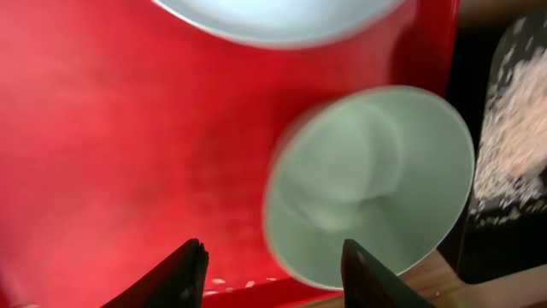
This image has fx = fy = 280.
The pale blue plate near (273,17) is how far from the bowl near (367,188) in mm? Roughly 128 millimetres
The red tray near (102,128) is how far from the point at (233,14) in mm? Roughly 94 millimetres
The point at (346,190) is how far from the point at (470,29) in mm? Roughly 128 millimetres
